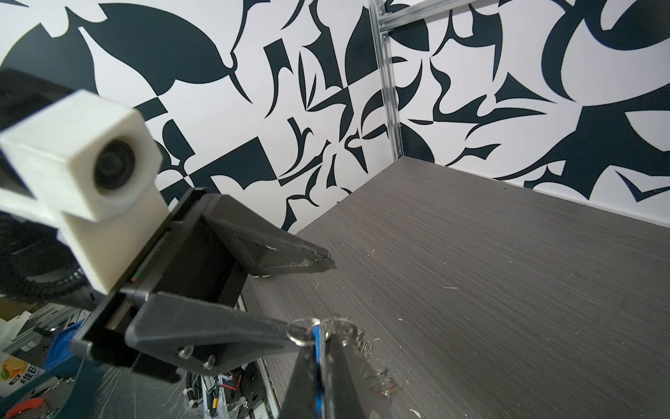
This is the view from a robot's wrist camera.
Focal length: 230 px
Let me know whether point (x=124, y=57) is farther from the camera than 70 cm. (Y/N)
N
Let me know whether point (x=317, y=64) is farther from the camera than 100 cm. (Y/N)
N
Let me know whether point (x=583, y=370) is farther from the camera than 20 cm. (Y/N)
Y
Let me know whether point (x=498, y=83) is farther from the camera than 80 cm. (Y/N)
N
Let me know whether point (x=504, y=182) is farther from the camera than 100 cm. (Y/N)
N
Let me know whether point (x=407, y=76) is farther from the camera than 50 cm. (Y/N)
Y
